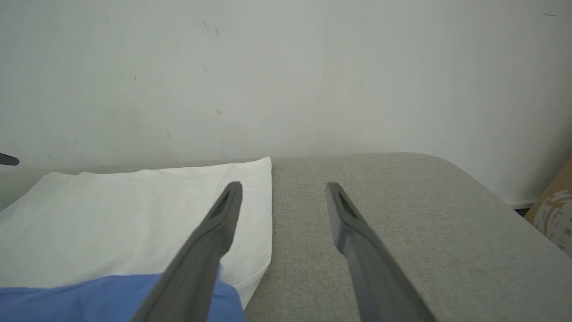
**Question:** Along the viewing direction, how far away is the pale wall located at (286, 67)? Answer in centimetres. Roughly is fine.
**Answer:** about 44 centimetres

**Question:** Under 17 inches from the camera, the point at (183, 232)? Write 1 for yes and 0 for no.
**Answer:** 1

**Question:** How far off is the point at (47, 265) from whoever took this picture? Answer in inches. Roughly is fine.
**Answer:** about 8 inches

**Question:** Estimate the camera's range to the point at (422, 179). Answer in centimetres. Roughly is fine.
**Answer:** about 32 centimetres

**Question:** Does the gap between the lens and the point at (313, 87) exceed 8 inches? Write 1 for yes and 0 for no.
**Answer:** 1

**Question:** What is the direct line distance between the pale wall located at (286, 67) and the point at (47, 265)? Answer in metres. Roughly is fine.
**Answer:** about 0.44 metres

